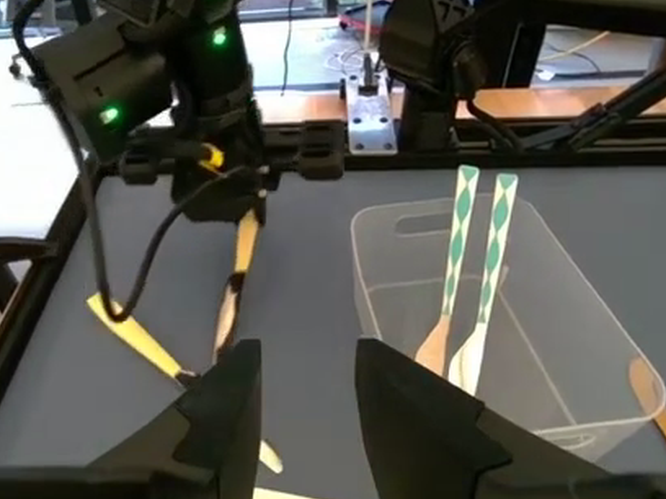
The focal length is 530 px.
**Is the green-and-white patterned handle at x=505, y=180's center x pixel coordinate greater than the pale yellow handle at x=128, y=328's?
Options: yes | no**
yes

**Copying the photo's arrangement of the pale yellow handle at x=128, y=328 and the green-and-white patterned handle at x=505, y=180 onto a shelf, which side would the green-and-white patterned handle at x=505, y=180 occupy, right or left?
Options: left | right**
right

